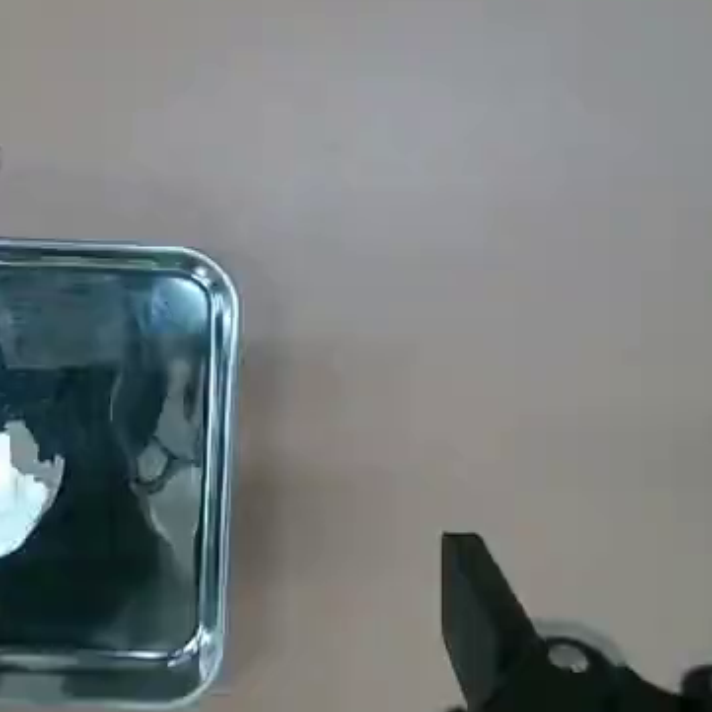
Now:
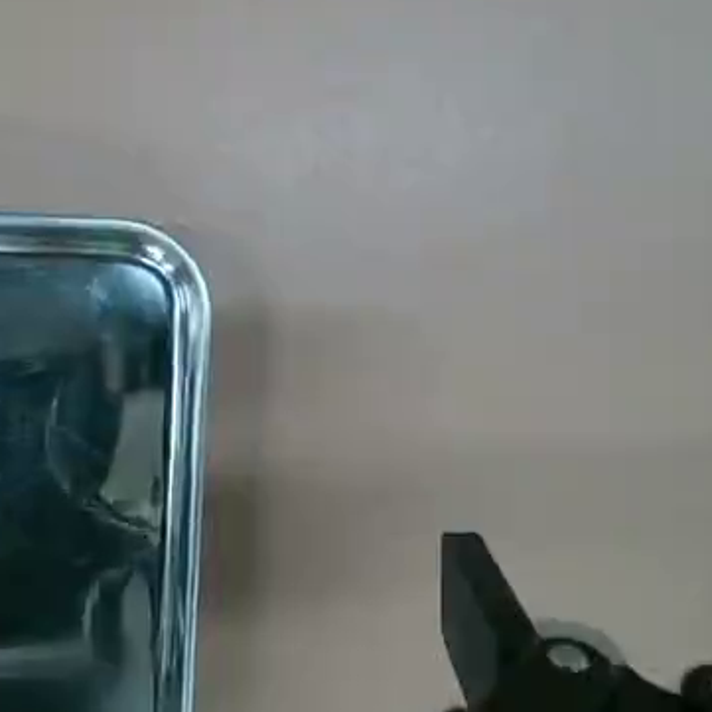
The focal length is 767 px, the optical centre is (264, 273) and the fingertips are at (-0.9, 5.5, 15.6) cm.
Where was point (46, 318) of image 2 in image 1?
[119, 319]
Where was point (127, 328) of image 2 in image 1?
[176, 329]
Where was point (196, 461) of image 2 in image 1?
[228, 439]
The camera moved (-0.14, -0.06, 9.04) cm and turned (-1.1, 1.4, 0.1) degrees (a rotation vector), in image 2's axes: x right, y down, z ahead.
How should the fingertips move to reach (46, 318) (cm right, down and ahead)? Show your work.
Same point in image 1: (119, 319)
Lens distortion: small
With the camera's turn undone = (119, 319) rotated by (1.1, -1.4, -0.1) degrees = (100, 305)
Disparity in x = 100 − 46 = 54 px
Pixels from centre = 100 − 264 = -164 px
Depth = (focal length × move right − pixels from centre × move ahead) ÷ disparity = (767 × (-0.14) − (-164) × 9.04) ÷ 54 = (-107.38 − (-1482.56)) ÷ 54 = 1375.18 ÷ 54 = 25.5 cm
Right of the camera = (x − centre x) × depth ÷ focal length = (46 − 264) × 25.5 ÷ 767 = -7.2 cm
Down from the camera = (y − centre y) × depth ÷ focal length = (318 − 273) × 25.5 ÷ 767 = 1.5 cm
Offset = (right, down, depth) − fingertips = (-7.2, 1.5, 25.5) − (-0.9, 5.5, 15.6) = (-6.3, -4.0, 9.9) cm
Would closing now pinch that exact spot? no
